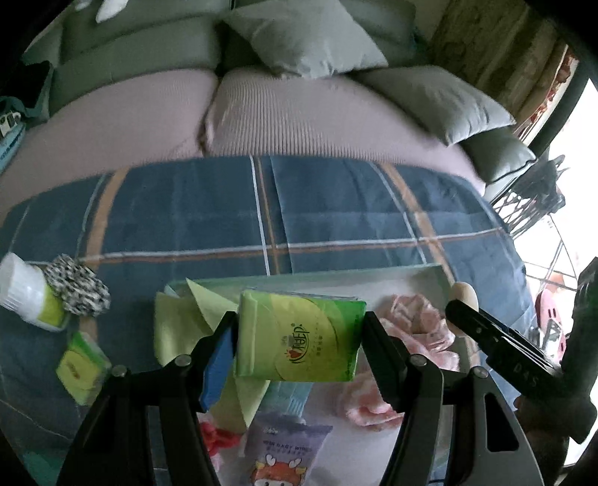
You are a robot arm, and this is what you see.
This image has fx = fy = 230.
[request] Find the real distance, not the image one, between the baby wipes pack near (x=278, y=454) and the point at (x=323, y=349).
[reply] Taking depth into account, the baby wipes pack near (x=278, y=454) and the point at (x=323, y=349) are 121mm apart.
[request] In this image, is the point at (x=224, y=199) over 400mm away from the camera? Write 1 for yes and 0 for no.
[reply] 0
